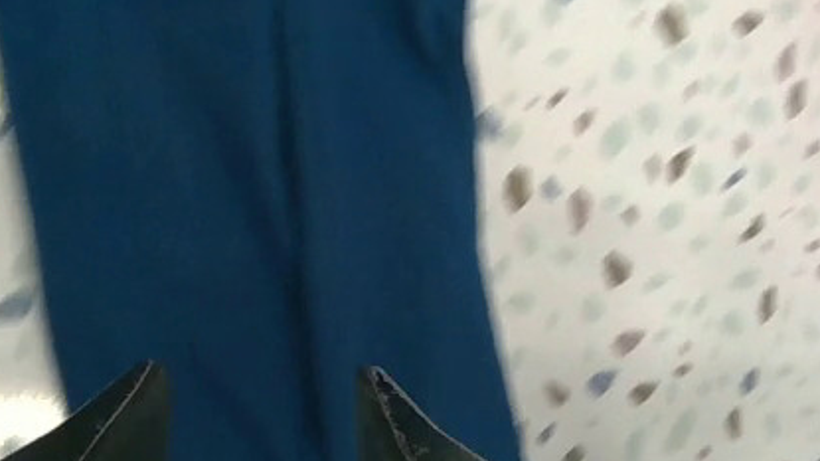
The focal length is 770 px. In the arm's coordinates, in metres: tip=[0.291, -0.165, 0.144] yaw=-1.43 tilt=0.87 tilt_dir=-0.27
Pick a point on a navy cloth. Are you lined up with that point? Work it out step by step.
Navy cloth: at (232, 129)
Going straight down, the gripper lands at: (110, 301)
Error right in the picture ≈ 0.043 m
Error up in the picture ≈ 0.061 m
Picture right, in the arm's axes = (cos(yaw), sin(yaw)) = (cos(-1.43), sin(-1.43)) = (0.140, -0.990)
Picture up, in the arm's axes = (-sin(yaw), cos(yaw)) = (0.990, 0.140)
Move = error right * picture right + error up * picture up = 0.043 * (0.140, -0.990) + 0.061 * (0.990, 0.140) = (0.066, -0.034) m
Goal = tip + move = (0.291, -0.165) + (0.066, -0.034) = (0.357, -0.199) m
Distance to move = sqrt(0.066^2 + (-0.034)^2) = 0.074 m
Lined up (within 0.02 m)? 0.074 >= 0.02, so no
